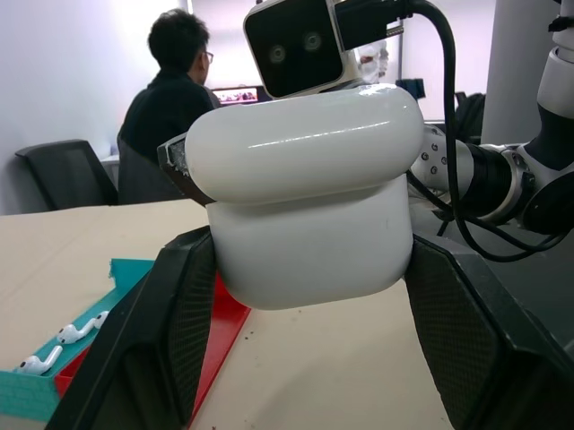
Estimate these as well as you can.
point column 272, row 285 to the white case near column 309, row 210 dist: 2.1 cm
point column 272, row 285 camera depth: 8.8 cm
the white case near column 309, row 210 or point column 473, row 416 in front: point column 473, row 416
